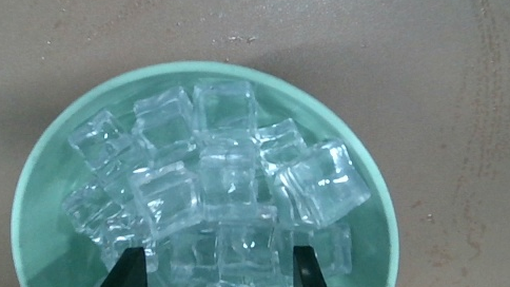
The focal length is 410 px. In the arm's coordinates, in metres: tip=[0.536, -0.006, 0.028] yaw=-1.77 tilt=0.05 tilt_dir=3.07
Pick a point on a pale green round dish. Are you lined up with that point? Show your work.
Pale green round dish: at (37, 210)
Spot straight below the gripper: (217, 265)
Gap right in the image ≈ -0.061 m
Gap up in the image ≈ 0.031 m
Image right, in the arm's axes = (cos(yaw), sin(yaw)) = (cos(-1.77), sin(-1.77)) = (-0.198, -0.980)
Image up, in the arm's axes = (-sin(yaw), cos(yaw)) = (0.980, -0.198)
Move = gap right × image right + gap up × image up = -0.061 × (-0.198, -0.980) + 0.031 × (0.980, -0.198) = (0.042, 0.054) m
Goal = tip + move = (0.536, -0.006) + (0.042, 0.054) = (0.578, 0.048) m
Length of the move = √(0.042² + 0.054²) = 0.068 m
Lined up (within 0.02 m)? 0.068 ≥ 0.02, so no
